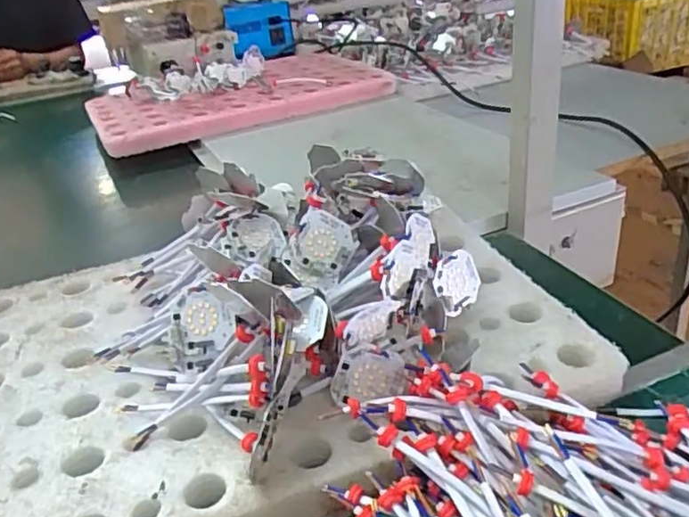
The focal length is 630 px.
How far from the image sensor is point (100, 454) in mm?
427

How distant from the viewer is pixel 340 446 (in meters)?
0.41

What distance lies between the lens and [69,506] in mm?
389

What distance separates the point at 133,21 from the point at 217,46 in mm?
193

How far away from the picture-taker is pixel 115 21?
141.2 cm

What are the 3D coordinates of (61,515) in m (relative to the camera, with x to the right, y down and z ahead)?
(-0.173, 0.157, 0.385)

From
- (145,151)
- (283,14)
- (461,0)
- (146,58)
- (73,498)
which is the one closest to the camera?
(73,498)

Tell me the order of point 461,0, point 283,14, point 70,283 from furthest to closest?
point 461,0 > point 283,14 > point 70,283

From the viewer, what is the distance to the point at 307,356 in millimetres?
458

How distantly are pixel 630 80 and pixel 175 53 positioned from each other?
977 mm

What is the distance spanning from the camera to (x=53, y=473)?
1.360ft

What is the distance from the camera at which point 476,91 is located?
129.0 cm

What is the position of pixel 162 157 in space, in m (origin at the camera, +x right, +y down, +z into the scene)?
(-0.314, -0.175, 1.084)

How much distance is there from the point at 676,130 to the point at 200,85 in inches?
34.59

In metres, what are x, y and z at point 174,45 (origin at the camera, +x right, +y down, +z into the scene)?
(-0.392, -0.491, 1.442)

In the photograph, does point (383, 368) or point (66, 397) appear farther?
point (66, 397)

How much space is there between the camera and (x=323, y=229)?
0.50m

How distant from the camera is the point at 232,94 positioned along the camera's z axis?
46.54 inches

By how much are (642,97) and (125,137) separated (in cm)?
90.3

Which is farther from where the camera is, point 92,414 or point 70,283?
point 70,283

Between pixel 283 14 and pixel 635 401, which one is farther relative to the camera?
pixel 283 14

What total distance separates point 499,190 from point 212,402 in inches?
18.93

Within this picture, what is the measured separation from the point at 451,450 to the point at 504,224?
41.2 centimetres
